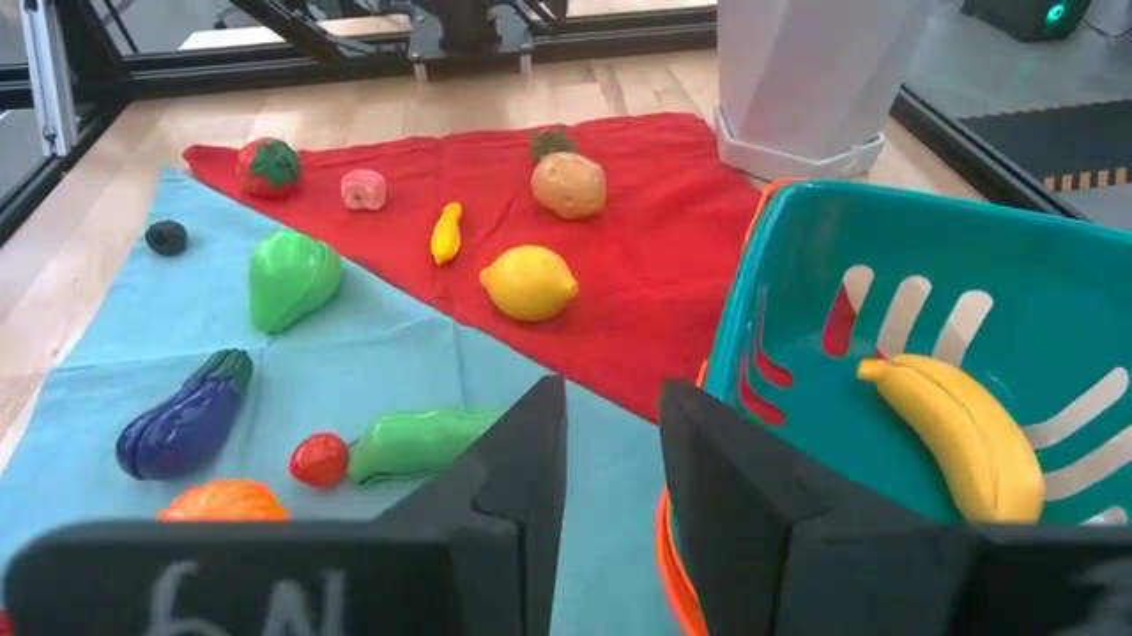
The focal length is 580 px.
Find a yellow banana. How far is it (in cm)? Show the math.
Position in the image: (957, 433)
Edge pixels: (933, 453), (999, 403)
Span in the image = sqrt((999 - 933)^2 + (453 - 403)^2) = 83 px
Physical span ≈ 3.6 cm
Distance from the camera = focal length * physical span / span in the image = 580 * 3.6 / 83 = 25.2 cm
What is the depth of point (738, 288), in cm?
21.0
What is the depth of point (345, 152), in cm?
48.4
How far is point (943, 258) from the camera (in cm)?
28.1
